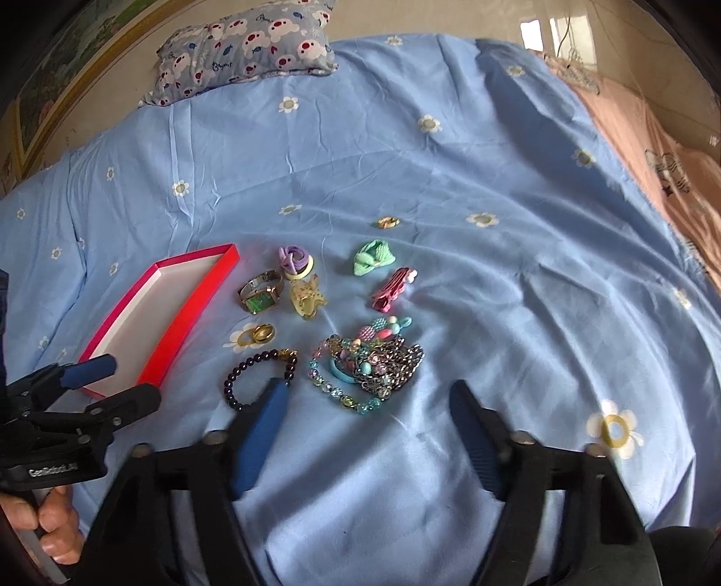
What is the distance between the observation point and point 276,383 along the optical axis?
107 mm

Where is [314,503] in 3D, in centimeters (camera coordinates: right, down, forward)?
(-2.9, 10.8, 12.5)

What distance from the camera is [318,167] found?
511 millimetres

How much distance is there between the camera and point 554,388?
0.483 ft

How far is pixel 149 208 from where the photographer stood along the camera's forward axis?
1.704 feet

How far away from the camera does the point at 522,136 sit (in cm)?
42.1

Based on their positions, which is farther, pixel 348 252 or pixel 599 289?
pixel 348 252

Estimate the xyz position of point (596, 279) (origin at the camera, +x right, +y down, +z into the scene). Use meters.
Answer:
(0.235, -0.030, 0.209)

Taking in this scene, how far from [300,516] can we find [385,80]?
70.8 cm

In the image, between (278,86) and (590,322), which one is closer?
(590,322)

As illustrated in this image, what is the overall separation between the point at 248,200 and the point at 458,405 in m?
0.585

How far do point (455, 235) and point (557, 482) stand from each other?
0.938ft

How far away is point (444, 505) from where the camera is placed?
0.119m

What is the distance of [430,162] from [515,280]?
0.344 meters

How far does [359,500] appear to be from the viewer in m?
0.127

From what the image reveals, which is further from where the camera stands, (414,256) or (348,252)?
(348,252)

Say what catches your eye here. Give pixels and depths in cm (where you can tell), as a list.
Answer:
- bed (450,180): 44.5 cm
- pillow (243,45)

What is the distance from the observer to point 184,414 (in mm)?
180
